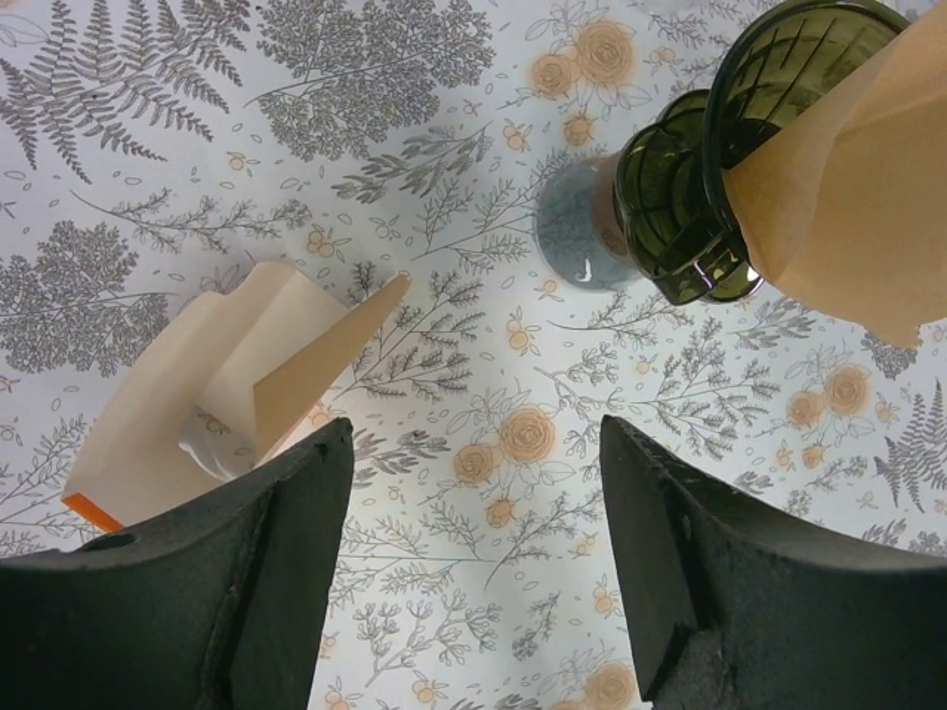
> Could you tell me how far to the left or right the tan paper coffee filter at (839, 203) is from the fingers? Use centimeters. Positive means right.
9.9
> How much reach is still needed along the approach axis to get level with the tan paper coffee filter at (839, 203)? Use centimeters.
5.0
